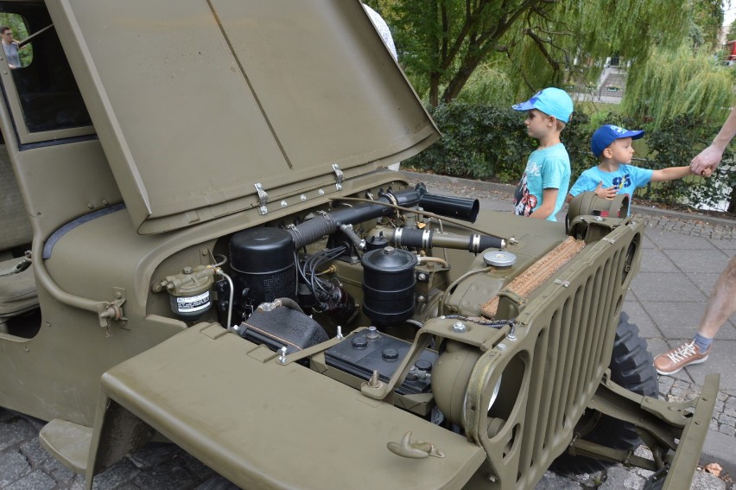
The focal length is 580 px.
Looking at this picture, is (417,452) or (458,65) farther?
(458,65)

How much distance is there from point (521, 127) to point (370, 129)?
5.50m

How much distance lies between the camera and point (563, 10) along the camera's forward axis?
912 centimetres

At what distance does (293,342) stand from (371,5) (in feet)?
29.0

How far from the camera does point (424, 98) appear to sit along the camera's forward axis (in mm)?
11086

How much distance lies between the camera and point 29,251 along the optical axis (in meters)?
2.44

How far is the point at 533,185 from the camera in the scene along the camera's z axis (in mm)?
3543

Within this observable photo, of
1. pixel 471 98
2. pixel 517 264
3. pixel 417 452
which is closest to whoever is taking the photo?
pixel 417 452

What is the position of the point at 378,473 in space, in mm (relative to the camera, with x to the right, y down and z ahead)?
(23, 479, 1213)

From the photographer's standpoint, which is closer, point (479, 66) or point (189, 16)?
point (189, 16)

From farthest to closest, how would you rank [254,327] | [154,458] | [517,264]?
[154,458], [517,264], [254,327]

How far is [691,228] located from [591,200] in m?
4.68

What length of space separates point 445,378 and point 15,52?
2109 millimetres

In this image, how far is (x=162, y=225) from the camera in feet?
6.62

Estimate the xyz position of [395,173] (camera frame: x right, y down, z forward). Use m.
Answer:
(0.15, -0.39, 3.13)

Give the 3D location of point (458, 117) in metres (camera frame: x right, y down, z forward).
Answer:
(1.33, -1.89, 8.52)

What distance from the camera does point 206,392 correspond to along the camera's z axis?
1.49 meters

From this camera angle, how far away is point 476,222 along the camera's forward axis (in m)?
2.86

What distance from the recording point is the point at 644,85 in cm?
898

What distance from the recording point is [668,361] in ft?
11.5

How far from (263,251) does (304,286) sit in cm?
33

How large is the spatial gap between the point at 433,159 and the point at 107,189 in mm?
6963
